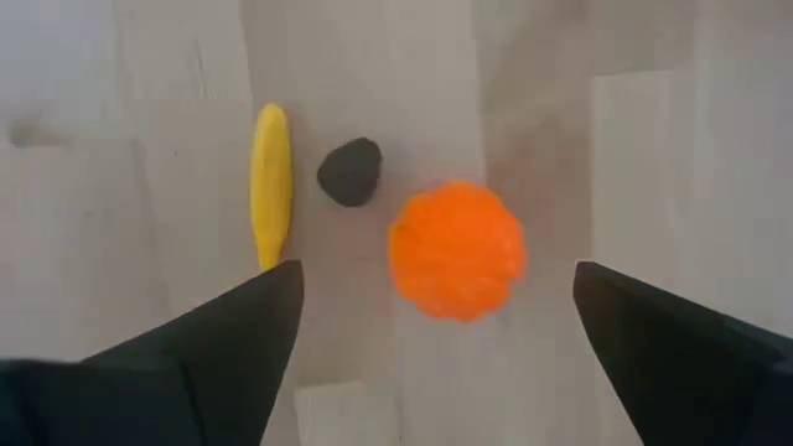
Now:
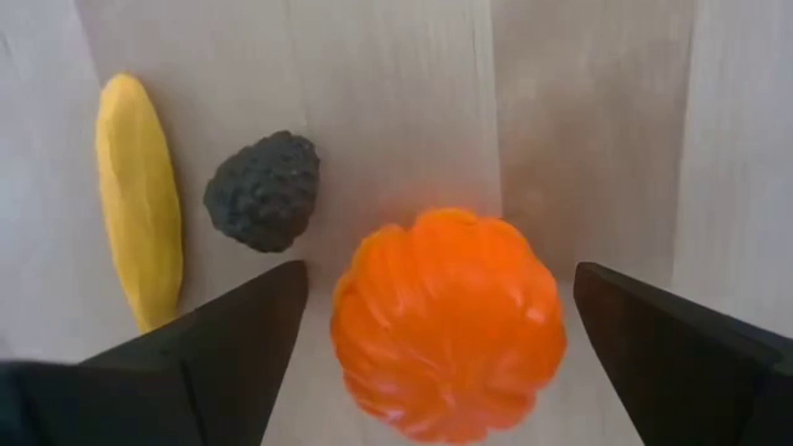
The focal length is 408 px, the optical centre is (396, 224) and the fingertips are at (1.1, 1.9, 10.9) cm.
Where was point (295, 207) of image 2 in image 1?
[371, 178]
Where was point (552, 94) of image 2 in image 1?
[512, 126]
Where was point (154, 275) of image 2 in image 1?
[274, 224]
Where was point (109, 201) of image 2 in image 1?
[256, 175]
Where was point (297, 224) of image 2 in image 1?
[371, 189]
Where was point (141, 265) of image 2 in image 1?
[268, 215]
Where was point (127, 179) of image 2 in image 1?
[268, 163]
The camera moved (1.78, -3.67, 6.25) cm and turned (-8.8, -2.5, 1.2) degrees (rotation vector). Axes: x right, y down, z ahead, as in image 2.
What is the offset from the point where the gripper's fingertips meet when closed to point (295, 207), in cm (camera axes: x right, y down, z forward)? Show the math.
In image 1: (371, 178)
Lens distortion: small
Corrected for the turn = (371, 178) rotated by (8.8, 2.5, -1.2) degrees = (387, 113)
Shift in y = 113 − 207 = -94 px
Pixels from centre = 113 − 224 = -111 px
Depth = (focal length × move down − pixels from centre × move ahead) ÷ shift = (408 × (-3.67) − (-111) × 6.25) ÷ (-94) = (-1497.36 − (-693.75)) ÷ (-94) = -803.61 ÷ (-94) = 8.5 cm
Right of the camera = (x − centre x) × depth ÷ focal length = (295 − 396) × 8.5 ÷ 408 = -2.1 cm
Down from the camera = (y − centre y) × depth ÷ focal length = (207 − 224) × 8.5 ÷ 408 = -0.4 cm
From the fingertips = (right, down, depth) − fingertips = (-2.1, -0.4, 8.5) − (1.1, 1.9, 10.9) = (-3.2, -2.3, -2.4) cm
Is that point where the fingertips would close? no
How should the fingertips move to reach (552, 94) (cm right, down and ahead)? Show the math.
In image 1: (512, 126)
Lens distortion: small
Corrected for the turn = (512, 126) rotated by (8.8, 2.5, -1.2) degrees = (535, 52)
Shift in y = 52 − 94 = -42 px
Pixels from centre = 52 − 224 = -172 px
Depth = (focal length × move down − pixels from centre × move ahead) ÷ shift = (408 × (-3.67) − (-172) × 6.25) ÷ (-42) = (-1497.36 − (-1075)) ÷ (-42) = -422.36 ÷ (-42) = 10.1 cm
Right of the camera = (x − centre x) × depth ÷ focal length = (552 − 396) × 10.1 ÷ 408 = 3.9 cm
Down from the camera = (y − centre y) × depth ÷ focal length = (94 − 224) × 10.1 ÷ 408 = -3.2 cm
From the fingertips = (right, down, depth) − fingertips = (3.9, -3.2, 10.1) − (1.1, 1.9, 10.9) = (2.8, -5.1, -0.8) cm
Is that point where the fingertips would close? no
